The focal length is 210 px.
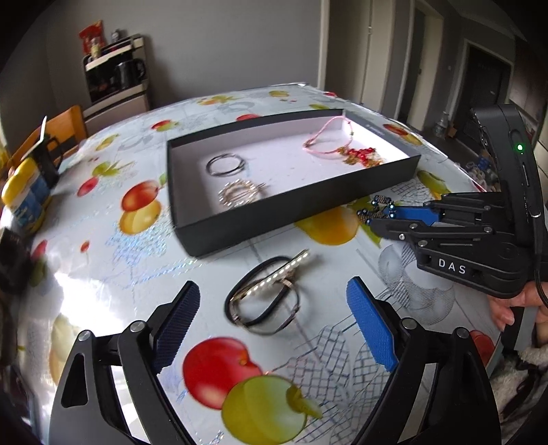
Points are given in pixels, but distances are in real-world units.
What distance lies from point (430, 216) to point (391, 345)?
143 mm

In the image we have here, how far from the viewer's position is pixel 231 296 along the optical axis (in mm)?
147

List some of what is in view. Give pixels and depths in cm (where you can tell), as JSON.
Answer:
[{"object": "pink cord bracelet", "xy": [325, 138]}, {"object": "black tray", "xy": [301, 208], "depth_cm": 18.5}, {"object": "blue beaded bracelet", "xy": [376, 207]}, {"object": "glossy fruit-print cloth", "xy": [219, 373], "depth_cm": 11.0}, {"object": "pearl brooch", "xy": [239, 193], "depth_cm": 21.9}, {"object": "coffee maker", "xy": [120, 75]}]

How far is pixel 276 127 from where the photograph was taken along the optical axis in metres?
0.296

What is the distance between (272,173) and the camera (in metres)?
0.244

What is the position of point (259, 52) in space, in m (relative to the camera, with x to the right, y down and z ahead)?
(-0.103, -1.207, 1.098)

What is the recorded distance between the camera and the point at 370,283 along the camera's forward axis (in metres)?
0.153

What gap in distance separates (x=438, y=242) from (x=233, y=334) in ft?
0.504

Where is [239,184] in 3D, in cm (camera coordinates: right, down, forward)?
(-3.7, -4.5, 22.1)

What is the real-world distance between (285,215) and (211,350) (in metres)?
0.123

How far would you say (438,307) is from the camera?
131 millimetres

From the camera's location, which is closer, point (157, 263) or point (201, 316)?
point (201, 316)

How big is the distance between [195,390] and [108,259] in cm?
15.6

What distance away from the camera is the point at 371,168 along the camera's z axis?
0.188 meters

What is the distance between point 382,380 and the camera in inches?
3.95

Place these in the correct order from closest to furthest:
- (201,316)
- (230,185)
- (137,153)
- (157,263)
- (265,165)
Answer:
(201,316) → (157,263) → (230,185) → (265,165) → (137,153)

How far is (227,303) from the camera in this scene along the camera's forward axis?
14.4 centimetres

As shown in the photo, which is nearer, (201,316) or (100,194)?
(201,316)
